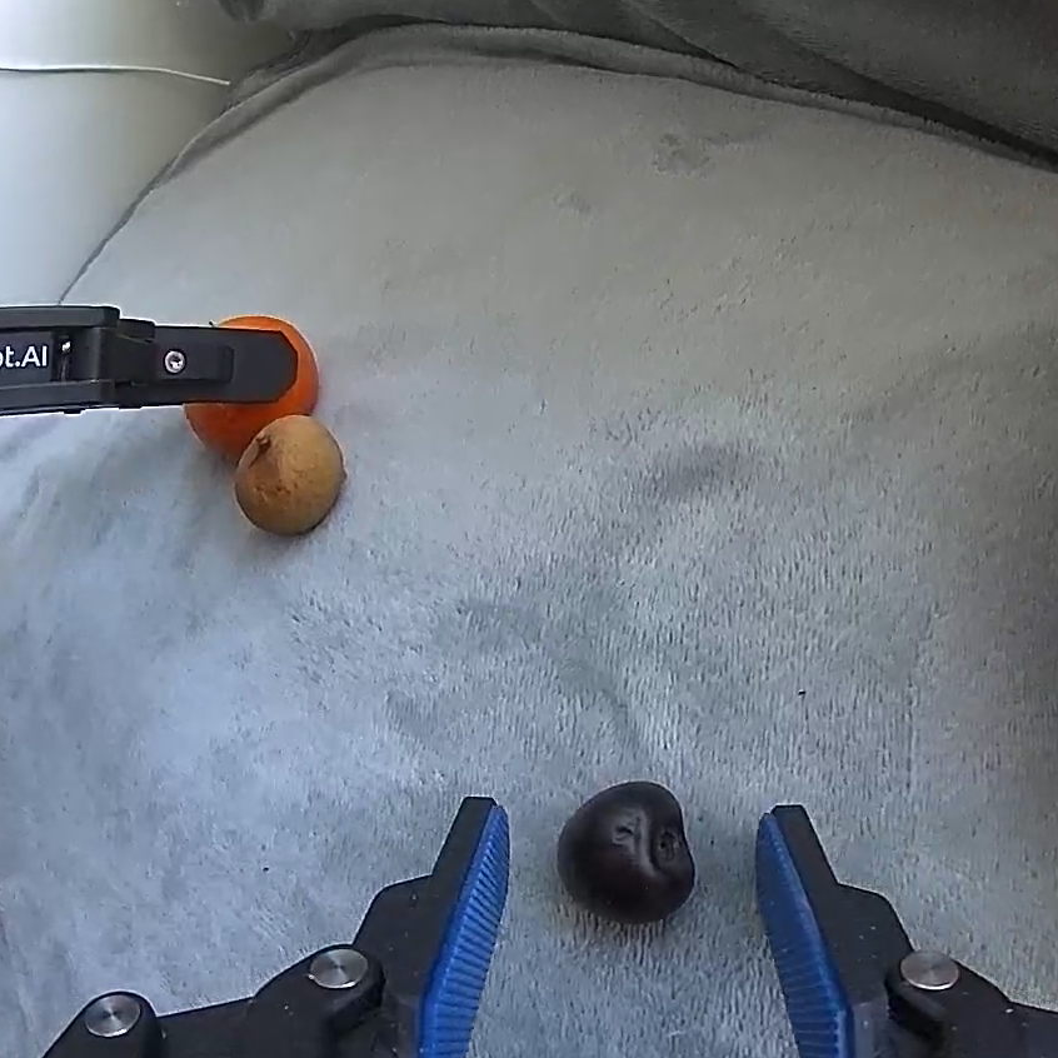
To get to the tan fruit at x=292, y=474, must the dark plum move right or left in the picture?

left

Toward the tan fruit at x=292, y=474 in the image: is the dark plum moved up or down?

up

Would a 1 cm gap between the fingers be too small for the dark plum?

yes

